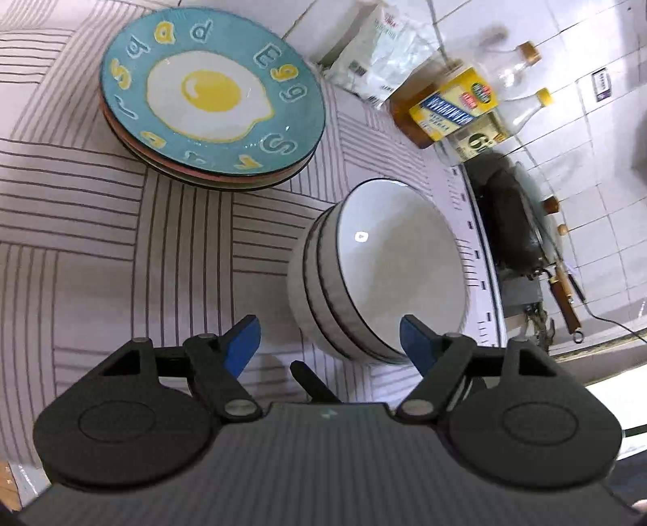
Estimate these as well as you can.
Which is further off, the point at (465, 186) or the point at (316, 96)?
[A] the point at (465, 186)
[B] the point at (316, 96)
A
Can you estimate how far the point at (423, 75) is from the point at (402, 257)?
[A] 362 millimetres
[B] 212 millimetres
A
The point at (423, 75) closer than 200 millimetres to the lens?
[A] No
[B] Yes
A
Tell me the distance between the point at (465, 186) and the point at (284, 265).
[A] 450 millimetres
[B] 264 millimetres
A
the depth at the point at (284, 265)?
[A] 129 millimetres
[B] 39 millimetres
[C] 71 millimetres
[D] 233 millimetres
D
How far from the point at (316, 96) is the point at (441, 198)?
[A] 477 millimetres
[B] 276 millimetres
B
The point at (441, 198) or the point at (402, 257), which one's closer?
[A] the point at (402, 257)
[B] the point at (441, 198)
A
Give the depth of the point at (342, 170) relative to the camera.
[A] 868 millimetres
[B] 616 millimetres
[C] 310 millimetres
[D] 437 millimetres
C
